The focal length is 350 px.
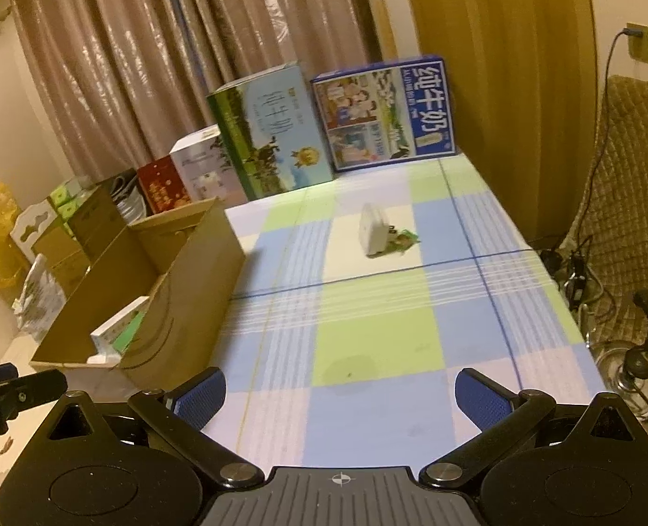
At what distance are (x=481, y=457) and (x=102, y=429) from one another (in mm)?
82

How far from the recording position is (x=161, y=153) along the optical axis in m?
1.69

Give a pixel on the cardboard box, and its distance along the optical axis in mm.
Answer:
(187,286), 436 mm

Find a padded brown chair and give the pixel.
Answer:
[643, 187]

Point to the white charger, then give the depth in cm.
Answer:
(376, 230), 50.7 cm

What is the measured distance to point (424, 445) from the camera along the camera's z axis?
289 mm

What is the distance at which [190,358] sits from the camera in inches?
16.27

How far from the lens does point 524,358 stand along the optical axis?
325mm

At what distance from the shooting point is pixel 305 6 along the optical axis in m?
1.28

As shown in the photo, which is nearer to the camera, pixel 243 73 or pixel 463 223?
pixel 463 223

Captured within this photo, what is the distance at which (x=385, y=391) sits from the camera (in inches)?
13.78

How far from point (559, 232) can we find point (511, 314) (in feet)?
2.67

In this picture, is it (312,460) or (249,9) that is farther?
(249,9)

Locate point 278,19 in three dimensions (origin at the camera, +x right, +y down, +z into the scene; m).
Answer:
(-0.213, -1.088, 1.279)

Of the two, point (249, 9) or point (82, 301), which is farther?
point (249, 9)

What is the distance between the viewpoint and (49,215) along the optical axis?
4.471 ft

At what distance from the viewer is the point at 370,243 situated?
1.703 feet

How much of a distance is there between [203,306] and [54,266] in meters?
1.18

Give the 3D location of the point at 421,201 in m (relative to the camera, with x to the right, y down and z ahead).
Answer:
(0.177, -0.114, 0.621)

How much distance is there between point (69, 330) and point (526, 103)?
1091mm
